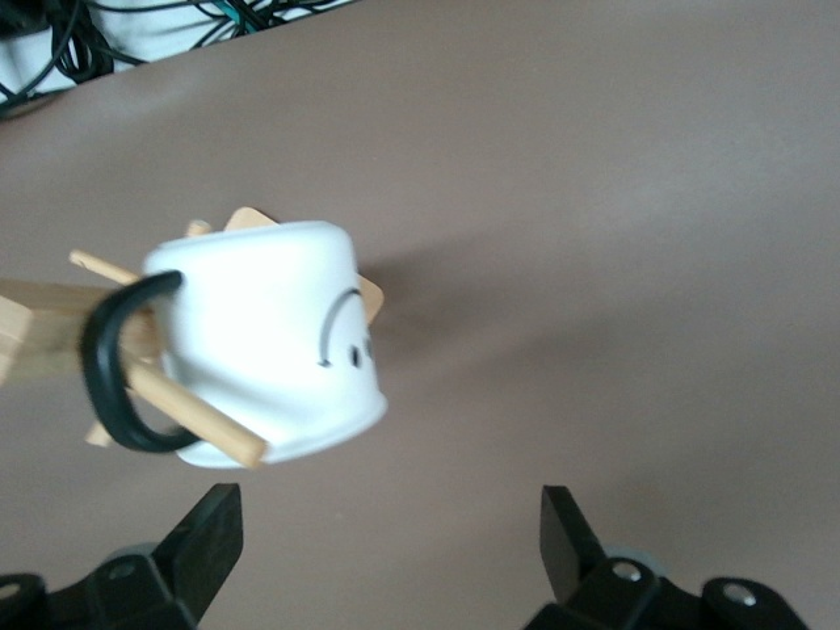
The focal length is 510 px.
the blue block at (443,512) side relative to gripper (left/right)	not visible
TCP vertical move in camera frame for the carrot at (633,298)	not in the image
Own-frame vertical gripper shift toward the cup at (268,341)	up
